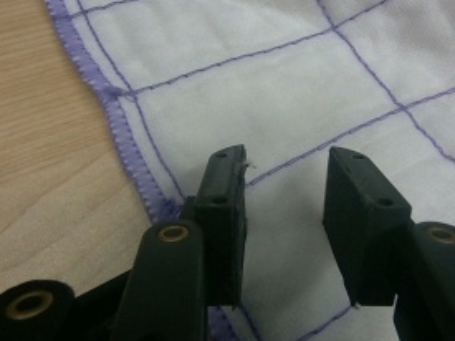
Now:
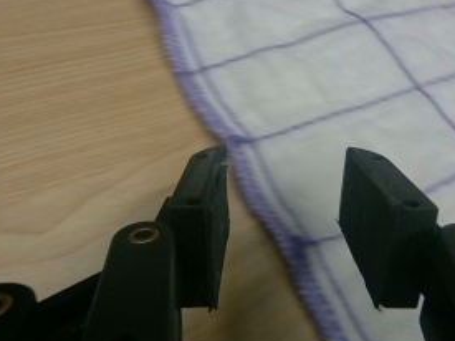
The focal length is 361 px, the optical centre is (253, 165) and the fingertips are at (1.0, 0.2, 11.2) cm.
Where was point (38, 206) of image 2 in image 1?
out of view
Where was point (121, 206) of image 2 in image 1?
[80, 202]
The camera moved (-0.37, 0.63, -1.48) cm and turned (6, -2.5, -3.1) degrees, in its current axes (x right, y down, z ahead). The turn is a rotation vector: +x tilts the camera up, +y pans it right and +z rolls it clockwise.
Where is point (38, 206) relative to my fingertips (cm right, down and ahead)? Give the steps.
Same point in image 1: out of view, so can't triangulate
Depth by eye: about 12.3 cm
Right of the camera = (x - centre x) * depth / focal length = (38 - 253) * 12.3 / 361 = -7.3 cm
Down from the camera = (y - centre y) * depth / focal length = (206 - 165) * 12.3 / 361 = 1.4 cm
From the fingertips = (right, down, depth) - fingertips = (-7.3, 1.4, 12.3) - (1.0, 0.2, 11.2) = (-8.3, 1.2, 1.1) cm
Would closing now pinch that exact spot? no
